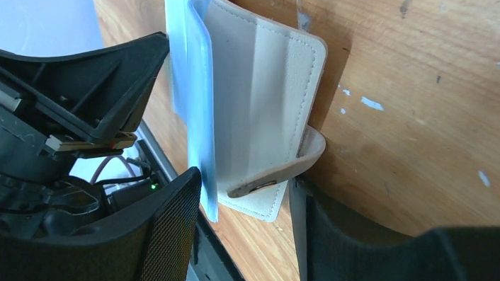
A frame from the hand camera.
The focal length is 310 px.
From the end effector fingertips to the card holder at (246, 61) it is 6 cm.
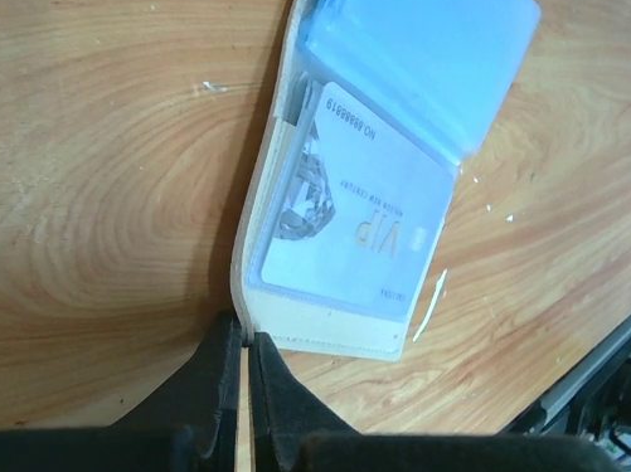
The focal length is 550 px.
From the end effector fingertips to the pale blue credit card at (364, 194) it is 6 cm.
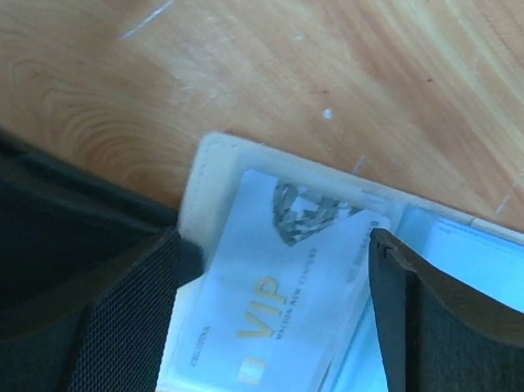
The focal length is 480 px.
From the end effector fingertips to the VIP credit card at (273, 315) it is 4 cm.
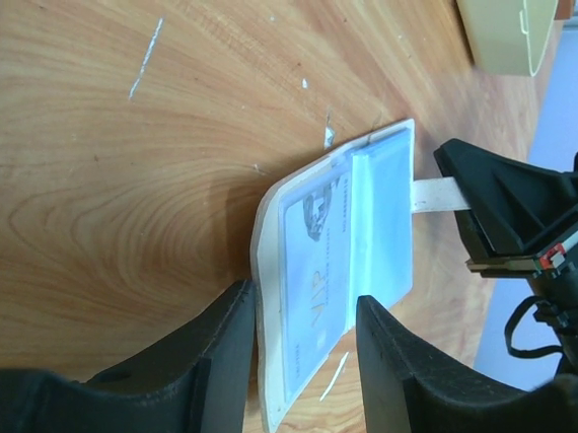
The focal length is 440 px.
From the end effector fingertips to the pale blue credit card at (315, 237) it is 4 cm.
